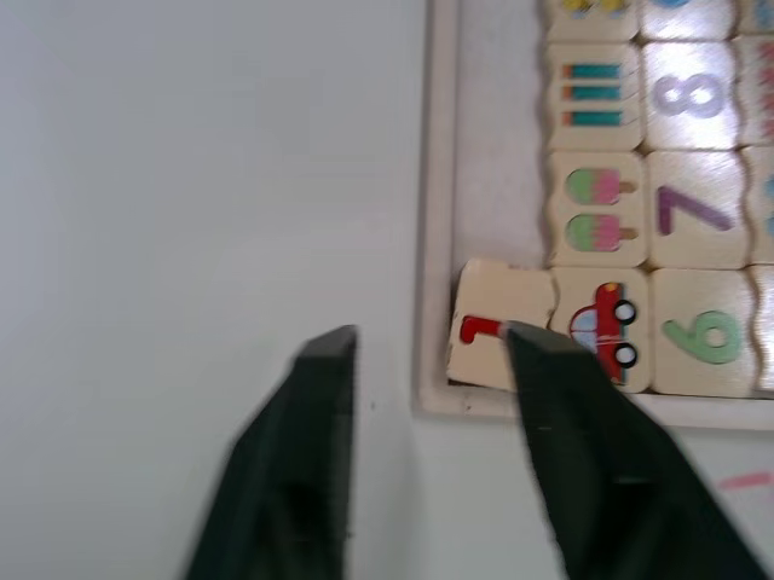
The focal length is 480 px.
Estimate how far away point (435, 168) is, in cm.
14.6
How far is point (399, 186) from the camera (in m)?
0.15
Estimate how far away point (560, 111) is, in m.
0.14
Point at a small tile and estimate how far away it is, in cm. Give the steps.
Location: (703, 307)
Opposite edges: (704, 270), (705, 395)
Apparent size = sqrt((705 - 704)**2 + (395 - 270)**2) = 125 px
True size ~ 3.5 cm
Depth = focal length * true size / apparent size = 480 * 3.5 / 125 = 13.4 cm
